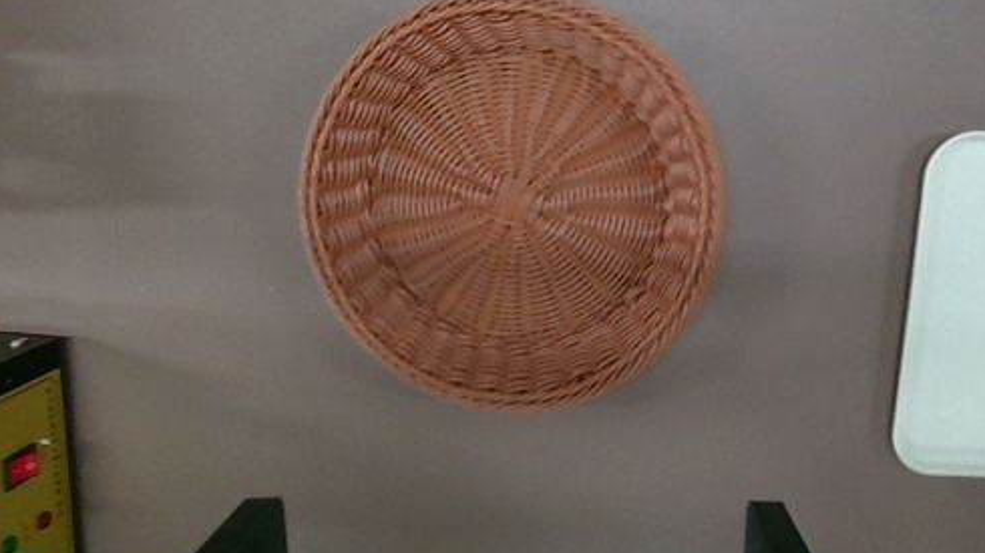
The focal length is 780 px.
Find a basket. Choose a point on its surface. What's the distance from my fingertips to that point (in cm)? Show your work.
Where the fingertips would meet: at (522, 511), depth ≈ 16.3 cm
Basket: at (513, 198), depth ≈ 57.4 cm
Forward = object depth - fingertip depth = 57.4 - 16.3 = 41.1 cm
Right of the fingertips ≈ -3.7 cm
Down from the fingertips ≈ -9.9 cm
Straight-line distance = √(forward² + right² + down²) = √(41.1² + (-3.7)² + (-9.9)²) = 42.4 cm
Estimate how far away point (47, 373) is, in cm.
60.6
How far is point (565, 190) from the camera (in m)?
0.571
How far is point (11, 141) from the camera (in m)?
0.600
